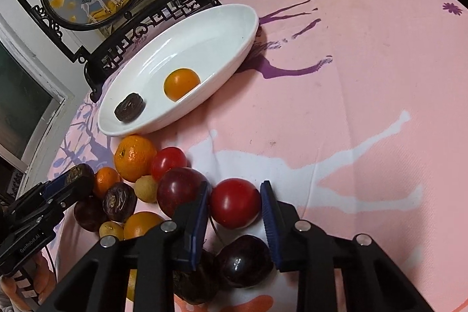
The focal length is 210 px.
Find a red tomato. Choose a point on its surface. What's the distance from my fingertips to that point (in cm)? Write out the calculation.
Where the fingertips would meet: at (237, 192), depth ≈ 12.9 cm
Red tomato: at (234, 201), depth ≈ 10.5 cm
Forward = object depth - fingertip depth = 10.5 - 12.9 = -2.4 cm
Right of the fingertips ≈ -0.2 cm
Down from the fingertips ≈ -0.2 cm
Total distance = √(forward² + right² + down²) = √((-2.4)² + (-0.2)² + (-0.2)²) = 2.4 cm
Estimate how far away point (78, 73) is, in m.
1.051
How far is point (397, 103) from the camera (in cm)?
11.0
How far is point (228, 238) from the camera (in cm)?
12.0
